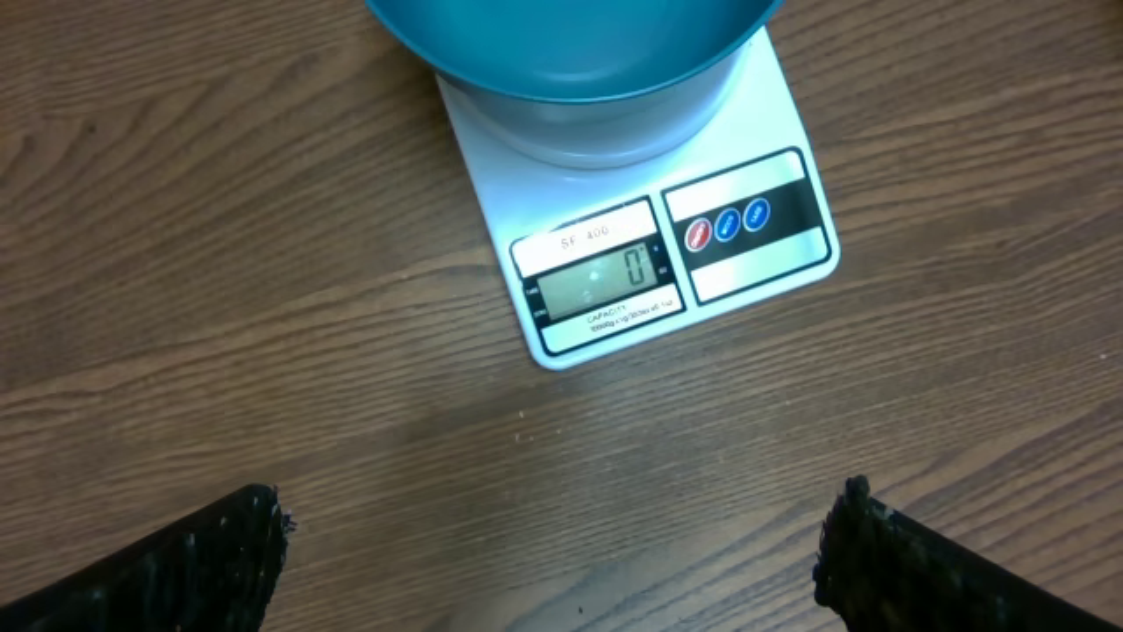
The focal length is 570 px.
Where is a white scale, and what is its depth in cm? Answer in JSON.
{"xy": [664, 239], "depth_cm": 26.0}
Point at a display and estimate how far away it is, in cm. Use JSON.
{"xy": [615, 274], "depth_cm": 25.9}
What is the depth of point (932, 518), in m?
0.27
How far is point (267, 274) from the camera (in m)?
0.28
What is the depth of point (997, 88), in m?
0.28
